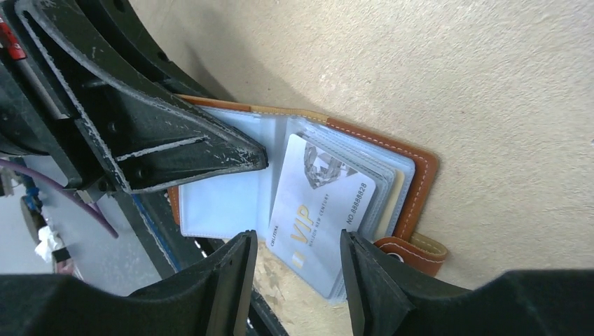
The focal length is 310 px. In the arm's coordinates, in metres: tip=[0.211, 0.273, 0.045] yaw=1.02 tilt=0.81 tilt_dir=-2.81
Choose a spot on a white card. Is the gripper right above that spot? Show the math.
White card: at (324, 192)
Where the gripper would land: (322, 211)
Offset right in the image ~ 0.001 m
Offset up in the image ~ 0.011 m
Image right, in the arm's axes = (cos(yaw), sin(yaw)) = (cos(1.02), sin(1.02)) = (0.523, 0.852)
Image up, in the arm's axes = (-sin(yaw), cos(yaw)) = (-0.852, 0.523)
Move = offset right * image right + offset up * image up = 0.001 * (0.523, 0.852) + 0.011 * (-0.852, 0.523) = (-0.009, 0.007) m
Goal = tip + move = (0.211, 0.273) + (-0.009, 0.007) = (0.202, 0.280) m
Length of the move = sqrt((-0.009)**2 + 0.007**2) = 0.011 m
Lined up (within 0.02 m)? 0.011 < 0.02, so yes
